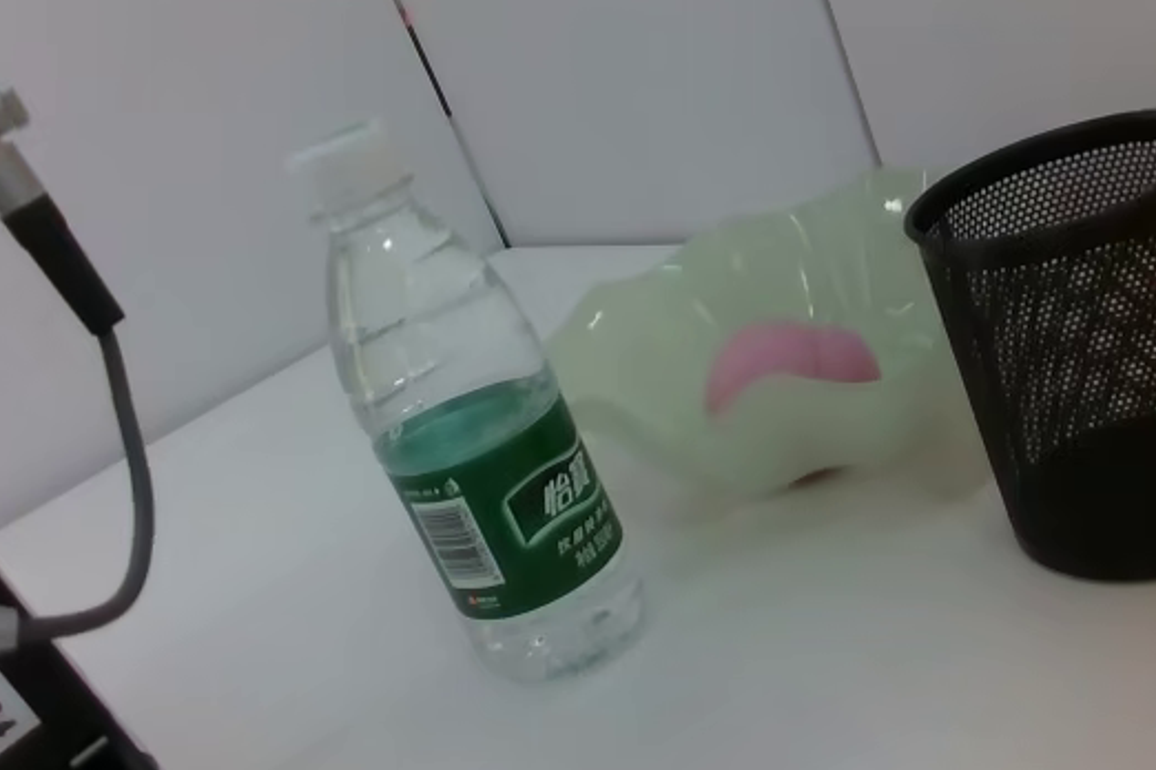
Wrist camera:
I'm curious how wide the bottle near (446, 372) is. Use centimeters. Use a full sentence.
The real width of the bottle near (446, 372) is roughly 5.6cm.

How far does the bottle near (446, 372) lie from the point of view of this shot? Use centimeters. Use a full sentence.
The range from the camera to the bottle near (446, 372) is 39.0cm.

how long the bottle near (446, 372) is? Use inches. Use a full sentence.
The longest visible dimension of the bottle near (446, 372) is 7.0in.

